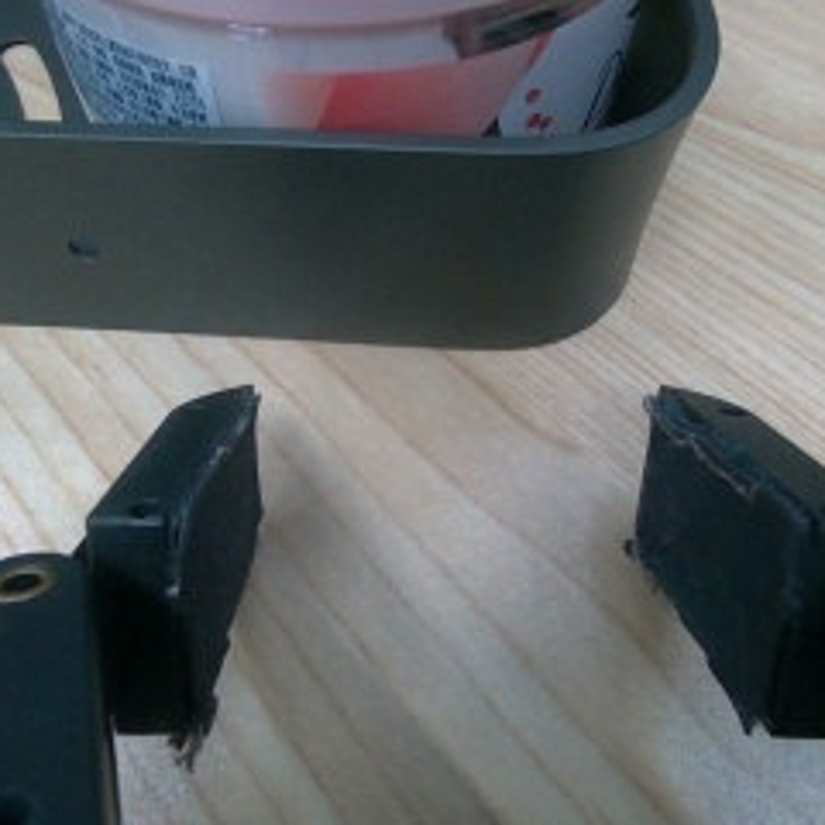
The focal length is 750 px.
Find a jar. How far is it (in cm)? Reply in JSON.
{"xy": [421, 67], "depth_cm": 8.7}
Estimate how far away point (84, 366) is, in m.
0.12
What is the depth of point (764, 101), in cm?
15.4
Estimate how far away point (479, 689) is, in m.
0.10
